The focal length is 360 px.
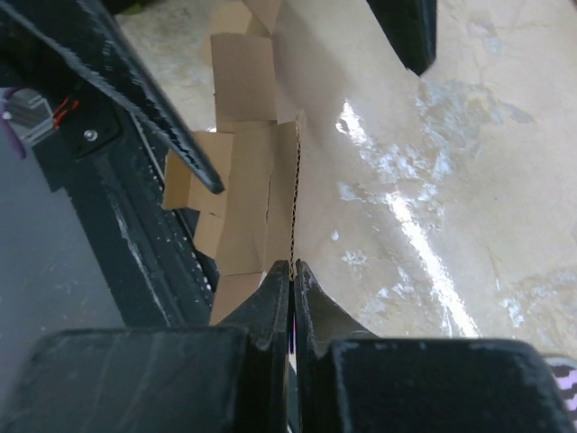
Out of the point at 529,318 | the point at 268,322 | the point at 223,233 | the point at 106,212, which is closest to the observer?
the point at 268,322

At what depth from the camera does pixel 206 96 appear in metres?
0.41

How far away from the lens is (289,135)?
0.18 m

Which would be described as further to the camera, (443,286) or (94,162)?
(94,162)

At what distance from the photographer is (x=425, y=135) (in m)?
0.37

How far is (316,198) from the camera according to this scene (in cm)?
38.3

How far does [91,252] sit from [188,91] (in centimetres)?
22.1

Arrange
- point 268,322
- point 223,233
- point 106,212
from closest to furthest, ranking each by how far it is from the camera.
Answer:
point 268,322 → point 223,233 → point 106,212

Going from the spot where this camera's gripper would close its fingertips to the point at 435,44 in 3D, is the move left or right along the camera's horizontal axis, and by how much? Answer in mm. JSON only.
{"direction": "right", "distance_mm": 53}

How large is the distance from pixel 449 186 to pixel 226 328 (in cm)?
36.8

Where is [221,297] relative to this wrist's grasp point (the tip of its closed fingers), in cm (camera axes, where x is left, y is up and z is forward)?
(4.4, -2.8, 6.5)

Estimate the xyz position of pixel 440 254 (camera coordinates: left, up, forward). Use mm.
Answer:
(-147, -33, 359)

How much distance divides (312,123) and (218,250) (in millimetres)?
220

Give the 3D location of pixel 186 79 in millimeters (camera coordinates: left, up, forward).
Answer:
(128, 166, 413)

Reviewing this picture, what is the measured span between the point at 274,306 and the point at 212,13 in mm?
425

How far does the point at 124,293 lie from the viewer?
0.41 metres

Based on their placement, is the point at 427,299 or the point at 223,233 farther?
the point at 427,299

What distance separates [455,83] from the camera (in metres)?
0.36

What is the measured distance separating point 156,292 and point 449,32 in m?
0.42

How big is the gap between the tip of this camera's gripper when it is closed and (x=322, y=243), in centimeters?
23.2

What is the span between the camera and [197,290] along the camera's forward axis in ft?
1.30

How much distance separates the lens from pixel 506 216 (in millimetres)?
350

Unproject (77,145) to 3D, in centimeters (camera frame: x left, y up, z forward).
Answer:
(26.3, 9.2, 42.3)

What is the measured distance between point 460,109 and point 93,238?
433mm

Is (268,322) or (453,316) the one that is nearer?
(268,322)

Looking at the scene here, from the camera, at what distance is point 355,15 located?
383 mm

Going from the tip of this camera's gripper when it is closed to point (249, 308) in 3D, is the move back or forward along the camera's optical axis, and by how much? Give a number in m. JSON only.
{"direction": "back", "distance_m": 0.058}
